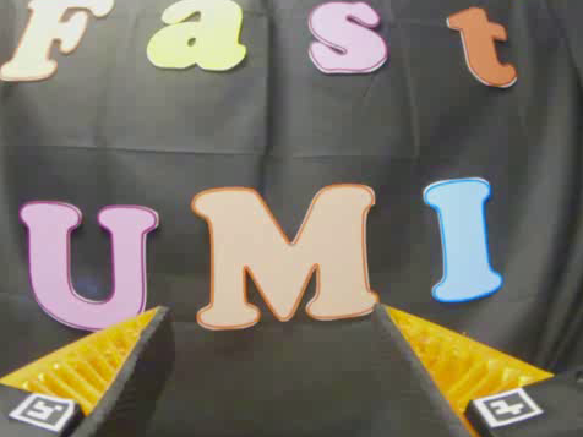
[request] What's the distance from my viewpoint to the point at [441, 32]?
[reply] 82.6 centimetres
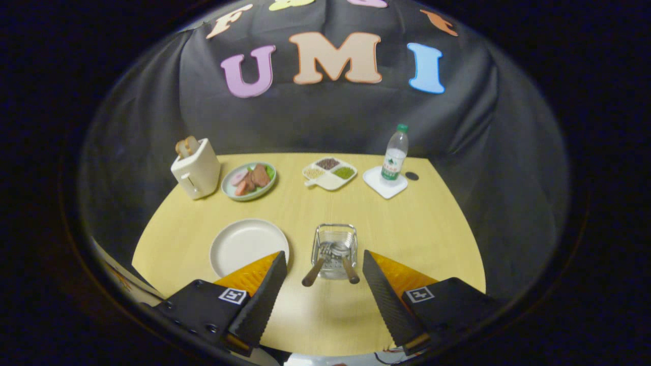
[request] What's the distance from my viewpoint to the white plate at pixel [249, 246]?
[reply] 35.6 centimetres
